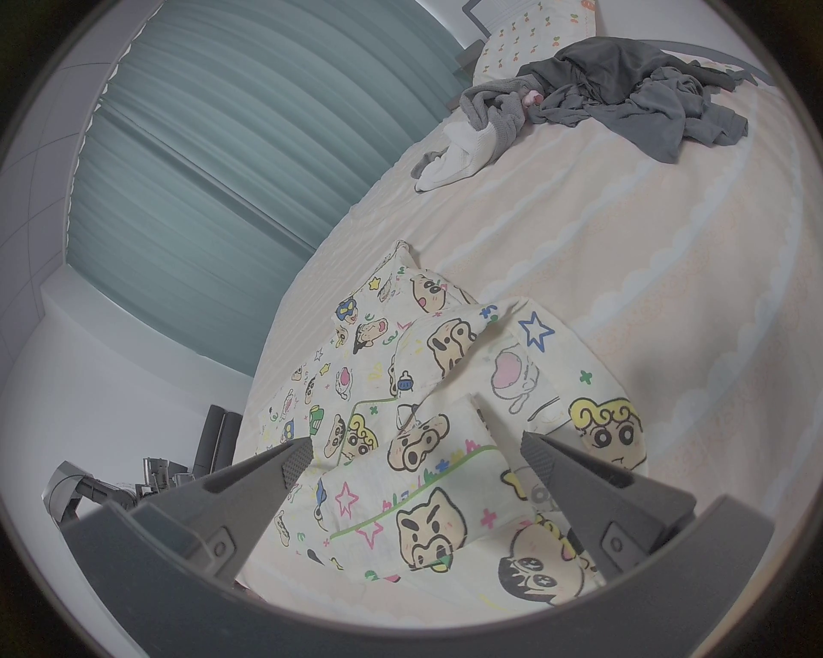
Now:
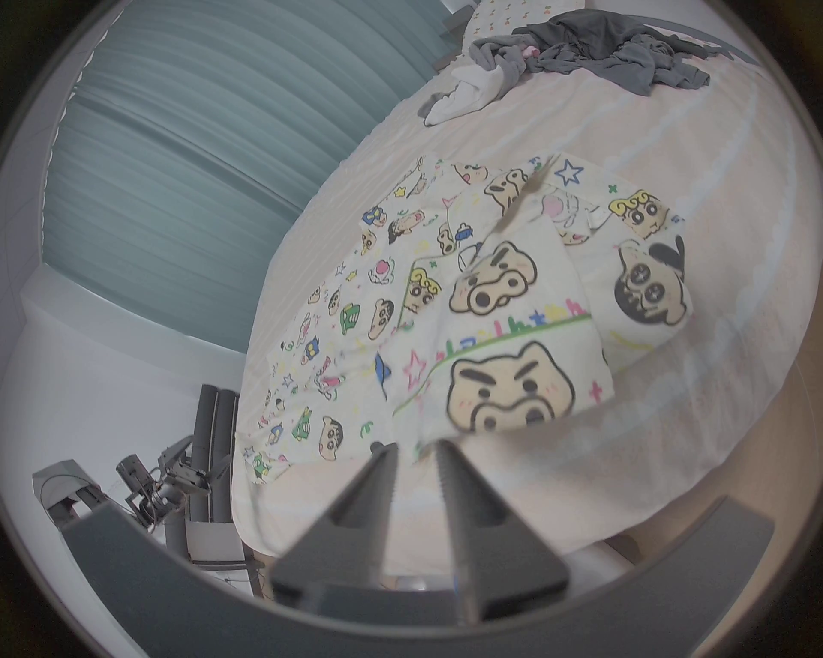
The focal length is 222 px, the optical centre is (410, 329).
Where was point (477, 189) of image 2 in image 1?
[424, 332]
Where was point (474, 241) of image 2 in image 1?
[411, 400]
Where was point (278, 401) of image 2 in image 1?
hidden
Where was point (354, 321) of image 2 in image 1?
[316, 428]
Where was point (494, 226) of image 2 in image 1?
[432, 388]
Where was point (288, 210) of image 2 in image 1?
[301, 248]
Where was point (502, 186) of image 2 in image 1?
[444, 344]
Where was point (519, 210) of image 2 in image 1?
[467, 367]
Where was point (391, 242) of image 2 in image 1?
[354, 352]
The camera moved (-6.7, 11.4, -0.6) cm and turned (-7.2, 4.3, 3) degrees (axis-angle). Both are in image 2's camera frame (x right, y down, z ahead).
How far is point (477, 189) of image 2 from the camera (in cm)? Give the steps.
Same point in image 1: (424, 332)
Lens distortion: too large to triangulate
Depth by eye ≈ 18.7 cm
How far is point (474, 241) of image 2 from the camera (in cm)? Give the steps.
Same point in image 1: (411, 400)
Lens distortion: small
Without the rotation = (411, 400) rotated by (7.2, -4.3, -3) degrees = (397, 371)
Shift in y = 371 − 241 = 130 px
Pixels from centre = 371 − 329 = 42 px
Depth = (focal length × move down − pixels from centre × move ahead) / shift = (222 × 11.4 − 42 × (-0.6)) / 130 = (2530.8 − (-25.2)) / 130 = 2556 / 130 = 19.7 cm
